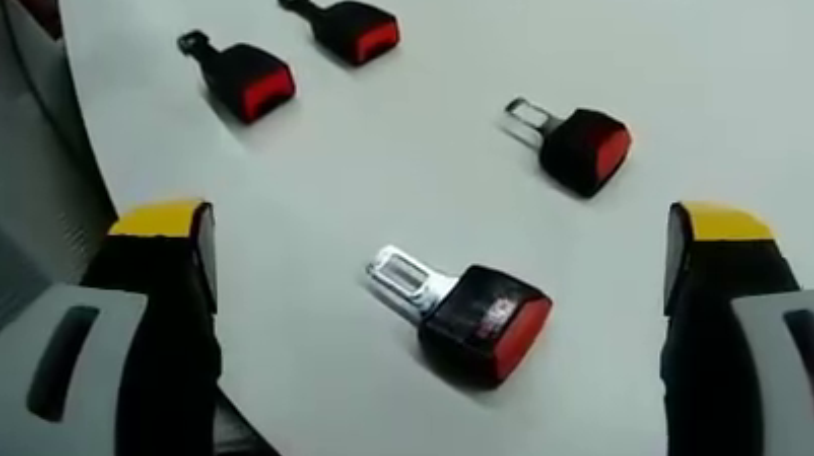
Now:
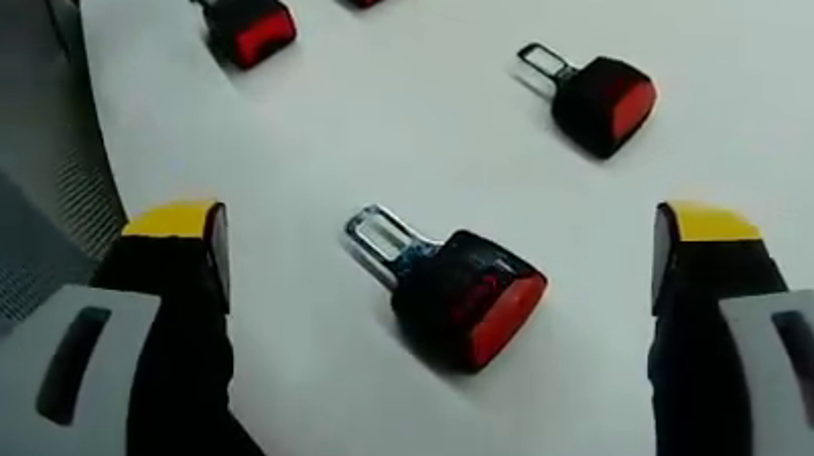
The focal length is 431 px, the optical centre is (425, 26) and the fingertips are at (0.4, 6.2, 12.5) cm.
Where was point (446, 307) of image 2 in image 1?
[468, 331]
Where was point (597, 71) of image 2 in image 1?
[579, 122]
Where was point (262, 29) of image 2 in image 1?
[264, 85]
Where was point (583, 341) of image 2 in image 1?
[587, 356]
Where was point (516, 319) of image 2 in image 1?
[528, 338]
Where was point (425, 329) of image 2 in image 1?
[446, 354]
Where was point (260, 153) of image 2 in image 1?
[271, 203]
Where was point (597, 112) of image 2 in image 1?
[581, 157]
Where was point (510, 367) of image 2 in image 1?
[524, 382]
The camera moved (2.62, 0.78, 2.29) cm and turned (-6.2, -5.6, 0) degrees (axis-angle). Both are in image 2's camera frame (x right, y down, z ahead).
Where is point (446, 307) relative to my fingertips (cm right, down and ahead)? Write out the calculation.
In image 1: (468, 331)
Lens distortion: too large to triangulate
Depth by eye ≈ 13.2 cm
Right of the camera ≈ 0.8 cm
Down from the camera ≈ 10.2 cm
Offset = (right, down, depth) − fingertips = (0.8, 10.2, 13.2) − (0.4, 6.2, 12.5) = (0.4, 4.0, 0.7) cm
Between the fingers? no
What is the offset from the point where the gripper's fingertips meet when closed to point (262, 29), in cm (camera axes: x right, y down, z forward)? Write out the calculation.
In image 1: (264, 85)
Lens distortion: small
With the camera's turn undone = (264, 85) rotated by (6.2, 5.6, 0) degrees = (312, 37)
Disparity in x = 312 − 262 = 50 px
Pixels from centre = 312 − 425 = -113 px
Depth = (focal length × move right − pixels from centre × move ahead) / disparity = (431 × 2.62 − (-113) × 2.29) / 50 = (1129.22 − (-258.77)) / 50 = 1387.99 / 50 = 27.8 cm
Right of the camera ≈ -11.0 cm
Down from the camera ≈ 0.2 cm
Offset = (right, down, depth) − fingertips = (-11.0, 0.2, 27.8) − (0.4, 6.2, 12.5) = (-11.4, -6.0, 15.3) cm
Between the fingers? no
